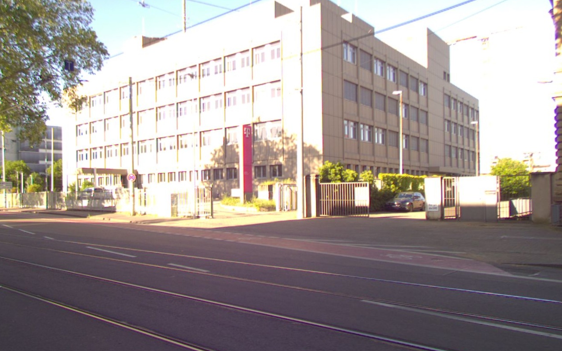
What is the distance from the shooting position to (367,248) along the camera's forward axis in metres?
13.2

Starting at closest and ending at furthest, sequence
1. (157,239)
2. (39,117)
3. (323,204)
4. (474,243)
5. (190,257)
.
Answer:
(190,257), (474,243), (157,239), (323,204), (39,117)

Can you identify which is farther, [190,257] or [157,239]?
[157,239]

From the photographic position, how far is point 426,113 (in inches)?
3170

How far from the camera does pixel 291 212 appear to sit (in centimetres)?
3336

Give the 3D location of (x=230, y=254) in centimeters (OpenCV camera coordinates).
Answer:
(-128, 194, 1126)

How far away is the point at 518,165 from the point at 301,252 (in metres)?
78.2

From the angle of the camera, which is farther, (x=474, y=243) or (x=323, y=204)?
(x=323, y=204)

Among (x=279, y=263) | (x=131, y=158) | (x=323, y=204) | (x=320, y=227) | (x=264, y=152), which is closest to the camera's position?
(x=279, y=263)

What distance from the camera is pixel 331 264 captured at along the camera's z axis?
9695 mm

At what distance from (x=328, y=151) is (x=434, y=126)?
38323 mm

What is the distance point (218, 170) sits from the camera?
59976 millimetres

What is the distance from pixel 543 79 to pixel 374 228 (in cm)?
932

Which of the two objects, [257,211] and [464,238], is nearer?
[464,238]

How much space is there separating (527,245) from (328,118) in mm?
39943

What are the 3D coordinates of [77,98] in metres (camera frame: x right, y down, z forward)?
(-18.31, -6.84, 38.67)

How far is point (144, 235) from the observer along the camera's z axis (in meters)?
17.1

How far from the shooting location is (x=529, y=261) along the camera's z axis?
1067 cm

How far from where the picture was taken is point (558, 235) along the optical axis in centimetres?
1577

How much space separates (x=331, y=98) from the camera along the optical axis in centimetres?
5324

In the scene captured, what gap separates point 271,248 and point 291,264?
123 inches

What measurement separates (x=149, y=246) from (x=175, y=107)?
54046 mm

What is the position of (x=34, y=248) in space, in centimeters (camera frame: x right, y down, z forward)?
(-744, 213, 1266)
